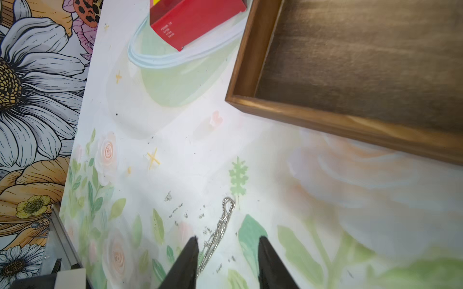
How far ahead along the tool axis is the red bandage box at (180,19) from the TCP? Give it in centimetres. 15.2 centimetres
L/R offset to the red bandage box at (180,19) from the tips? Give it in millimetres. left 52 millimetres
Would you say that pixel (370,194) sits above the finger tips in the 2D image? yes
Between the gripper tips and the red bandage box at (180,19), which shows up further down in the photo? the gripper tips
